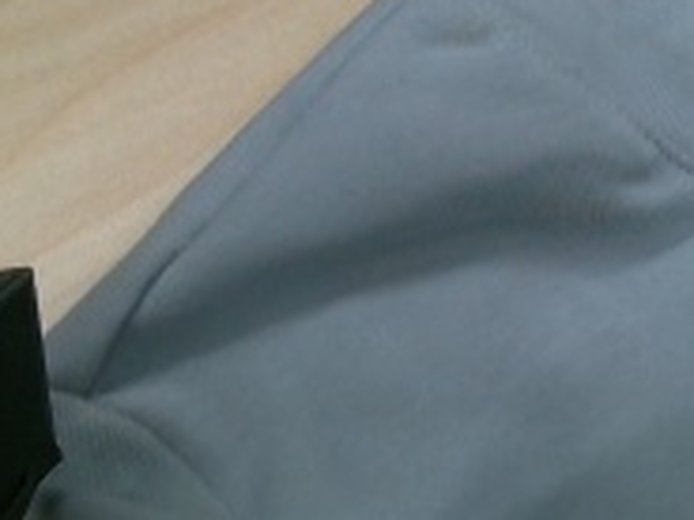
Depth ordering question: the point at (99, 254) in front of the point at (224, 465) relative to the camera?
No
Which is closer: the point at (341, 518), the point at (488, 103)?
The point at (341, 518)
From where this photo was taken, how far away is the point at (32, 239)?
0.135 m
